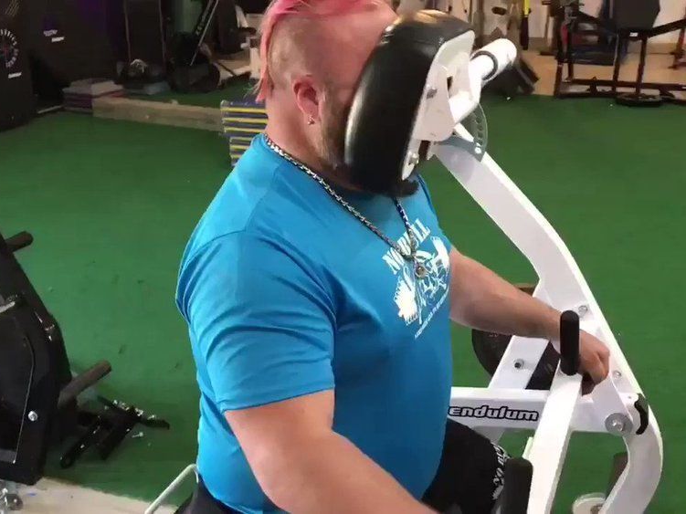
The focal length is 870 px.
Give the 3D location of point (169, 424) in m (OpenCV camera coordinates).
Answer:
(-0.50, 0.48, 2.53)

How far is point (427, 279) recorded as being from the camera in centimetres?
127

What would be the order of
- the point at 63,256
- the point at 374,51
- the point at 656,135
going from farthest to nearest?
the point at 656,135, the point at 63,256, the point at 374,51

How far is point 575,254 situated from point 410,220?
8.25 feet

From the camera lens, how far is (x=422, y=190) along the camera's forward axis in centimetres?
144

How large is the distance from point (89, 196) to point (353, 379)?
3.65 meters

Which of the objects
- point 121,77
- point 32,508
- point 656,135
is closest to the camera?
point 32,508

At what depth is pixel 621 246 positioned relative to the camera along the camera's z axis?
3752mm

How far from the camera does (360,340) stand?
1.11 metres

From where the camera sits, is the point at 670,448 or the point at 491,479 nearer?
the point at 491,479

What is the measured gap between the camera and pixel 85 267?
3611 mm

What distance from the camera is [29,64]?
6218 millimetres

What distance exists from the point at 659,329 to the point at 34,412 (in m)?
2.06

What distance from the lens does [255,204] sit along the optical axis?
1067 mm

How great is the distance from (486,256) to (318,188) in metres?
2.60

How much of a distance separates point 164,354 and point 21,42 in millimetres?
3734

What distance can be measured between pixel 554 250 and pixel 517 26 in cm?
635

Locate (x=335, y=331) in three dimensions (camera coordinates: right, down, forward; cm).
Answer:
(-1, 9, 109)

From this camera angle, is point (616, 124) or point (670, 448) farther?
point (616, 124)

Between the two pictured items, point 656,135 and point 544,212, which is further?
point 656,135

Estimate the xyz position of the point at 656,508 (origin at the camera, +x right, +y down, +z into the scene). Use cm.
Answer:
(79, 64, 216)

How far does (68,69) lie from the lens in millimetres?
6650

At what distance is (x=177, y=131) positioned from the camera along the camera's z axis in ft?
19.1
